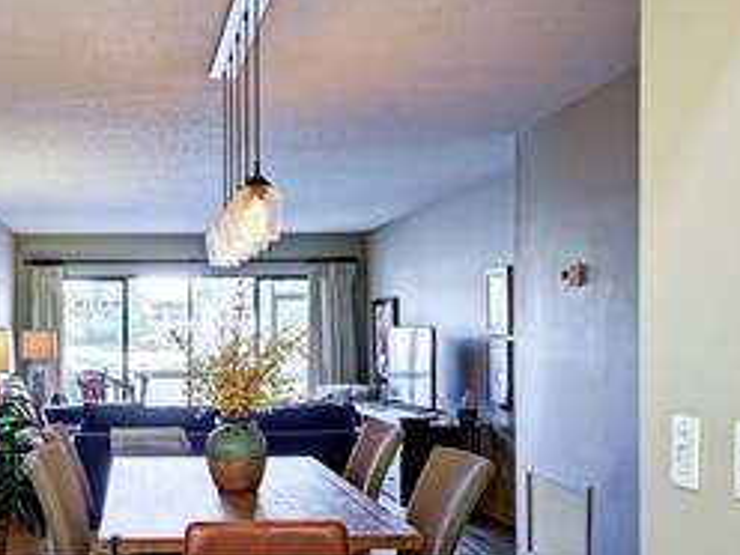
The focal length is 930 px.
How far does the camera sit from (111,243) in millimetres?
10569

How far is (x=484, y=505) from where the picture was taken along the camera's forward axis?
23.9 ft

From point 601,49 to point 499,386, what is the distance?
3221 millimetres

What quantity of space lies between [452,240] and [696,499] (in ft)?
22.1

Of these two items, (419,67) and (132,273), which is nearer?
(419,67)

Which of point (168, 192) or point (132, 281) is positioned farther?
point (132, 281)

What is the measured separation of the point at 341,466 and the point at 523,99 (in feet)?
6.93

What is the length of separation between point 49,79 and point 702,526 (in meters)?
3.60

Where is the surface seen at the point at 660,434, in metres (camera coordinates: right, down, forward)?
(0.48, 0.27, 1.68)

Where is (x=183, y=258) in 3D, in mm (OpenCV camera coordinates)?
(-2162, -220, 10636)

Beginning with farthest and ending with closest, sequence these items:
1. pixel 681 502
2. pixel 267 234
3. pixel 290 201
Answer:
pixel 290 201, pixel 267 234, pixel 681 502

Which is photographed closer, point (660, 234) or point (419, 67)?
point (660, 234)

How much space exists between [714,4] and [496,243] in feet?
18.9

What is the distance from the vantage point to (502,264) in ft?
23.4

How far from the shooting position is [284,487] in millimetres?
3621

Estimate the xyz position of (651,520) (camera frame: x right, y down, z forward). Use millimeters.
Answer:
(478, 428, 1696)

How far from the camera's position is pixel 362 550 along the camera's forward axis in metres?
2.75

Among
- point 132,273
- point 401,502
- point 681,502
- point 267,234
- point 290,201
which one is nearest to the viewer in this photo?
point 681,502

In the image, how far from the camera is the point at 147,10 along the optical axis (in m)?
3.50

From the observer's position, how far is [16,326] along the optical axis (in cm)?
1009

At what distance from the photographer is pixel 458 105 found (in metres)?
5.20

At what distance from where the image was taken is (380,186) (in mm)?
7658

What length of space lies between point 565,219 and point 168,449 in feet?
8.10
